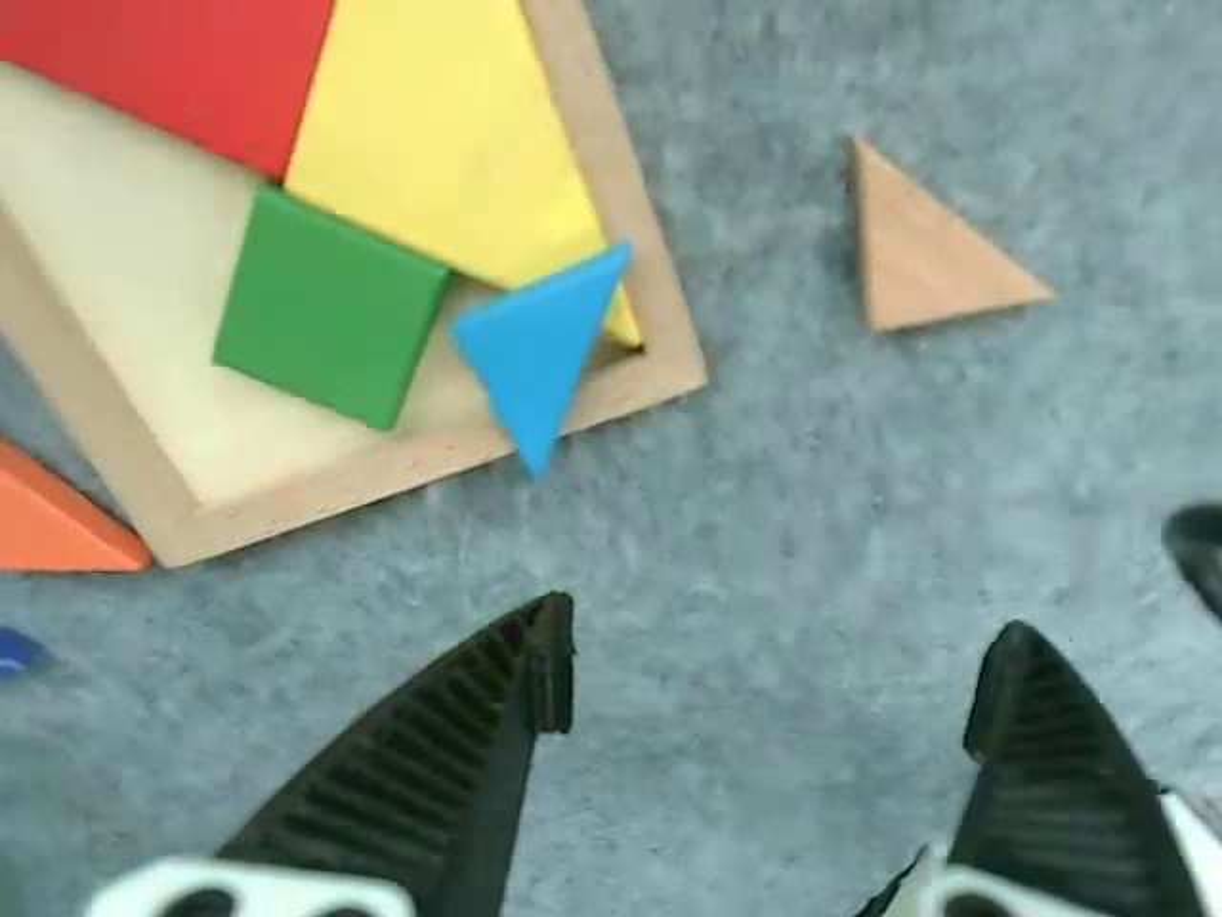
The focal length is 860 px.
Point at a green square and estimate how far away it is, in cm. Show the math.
Pixel: (329, 304)
Edge pixels: (235, 271), (422, 347)
Size in pixels = √((422 - 235)² + (347 - 271)²) = 202 px
Physical size ≈ 3.5 cm
Depth = focal length · physical size / size in pixels = 860 · 3.5 / 202 = 14.9 cm
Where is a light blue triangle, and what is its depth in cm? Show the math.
Pixel: (537, 344)
Edge pixels: (466, 313), (585, 360)
Size in pixels = √((585 - 466)² + (360 - 313)²) = 128 px
Physical size ≈ 2.2 cm
Depth = focal length · physical size / size in pixels = 860 · 2.2 / 128 = 14.8 cm
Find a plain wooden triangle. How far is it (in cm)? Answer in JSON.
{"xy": [927, 251], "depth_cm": 15.3}
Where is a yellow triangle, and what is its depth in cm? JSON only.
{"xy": [442, 134], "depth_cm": 14.4}
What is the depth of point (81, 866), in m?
0.230
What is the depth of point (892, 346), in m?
0.169
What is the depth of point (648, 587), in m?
0.193
